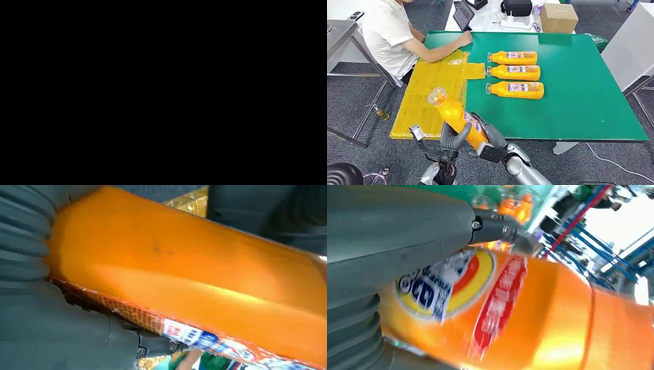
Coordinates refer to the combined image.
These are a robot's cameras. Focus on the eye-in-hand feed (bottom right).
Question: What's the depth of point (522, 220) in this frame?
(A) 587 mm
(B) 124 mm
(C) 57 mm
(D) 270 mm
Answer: A

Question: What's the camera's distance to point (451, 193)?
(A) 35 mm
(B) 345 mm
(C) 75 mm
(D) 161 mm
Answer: B

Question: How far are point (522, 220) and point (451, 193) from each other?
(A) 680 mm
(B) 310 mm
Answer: B

